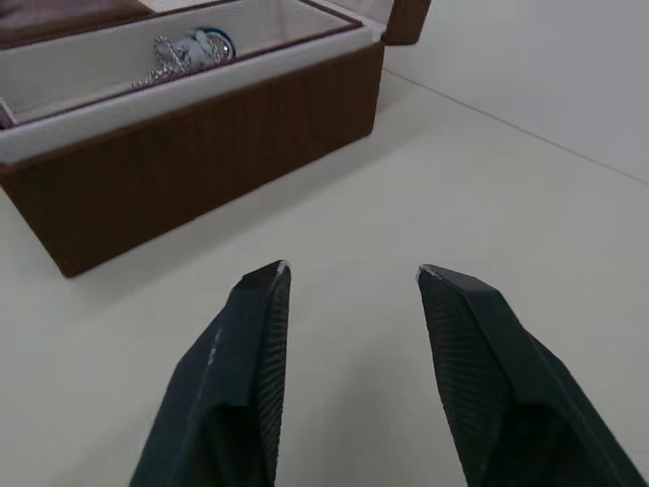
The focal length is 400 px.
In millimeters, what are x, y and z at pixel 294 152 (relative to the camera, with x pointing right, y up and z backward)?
(-14, 44, -194)

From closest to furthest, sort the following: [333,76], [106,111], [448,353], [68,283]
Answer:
1. [448,353]
2. [106,111]
3. [68,283]
4. [333,76]

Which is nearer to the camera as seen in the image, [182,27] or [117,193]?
[117,193]

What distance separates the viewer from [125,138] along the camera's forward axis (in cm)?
13.3

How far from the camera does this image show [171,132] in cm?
14.4

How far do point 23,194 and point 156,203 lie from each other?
0.04 metres

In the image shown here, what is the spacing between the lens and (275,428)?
0.07 metres

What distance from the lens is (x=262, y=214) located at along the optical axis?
0.18 meters

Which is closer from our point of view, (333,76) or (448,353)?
(448,353)

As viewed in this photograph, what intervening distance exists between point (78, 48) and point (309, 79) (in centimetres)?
10.0

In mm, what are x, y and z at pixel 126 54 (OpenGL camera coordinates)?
(-90, 86, -179)

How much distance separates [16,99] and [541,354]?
8.05 inches

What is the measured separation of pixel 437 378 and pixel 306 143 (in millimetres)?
140

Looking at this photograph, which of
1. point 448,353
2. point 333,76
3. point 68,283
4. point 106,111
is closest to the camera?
point 448,353

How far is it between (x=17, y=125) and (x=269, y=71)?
89 mm

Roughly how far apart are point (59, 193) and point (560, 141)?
0.813 feet

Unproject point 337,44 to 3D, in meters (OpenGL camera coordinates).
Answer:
(0.006, 0.089, -0.178)

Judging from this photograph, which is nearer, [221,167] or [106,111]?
[106,111]

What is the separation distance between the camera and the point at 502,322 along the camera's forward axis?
0.217 ft

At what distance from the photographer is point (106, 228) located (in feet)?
0.49

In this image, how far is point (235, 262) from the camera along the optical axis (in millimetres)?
158

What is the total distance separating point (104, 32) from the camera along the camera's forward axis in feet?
0.56

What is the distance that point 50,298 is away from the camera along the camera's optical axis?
143 millimetres
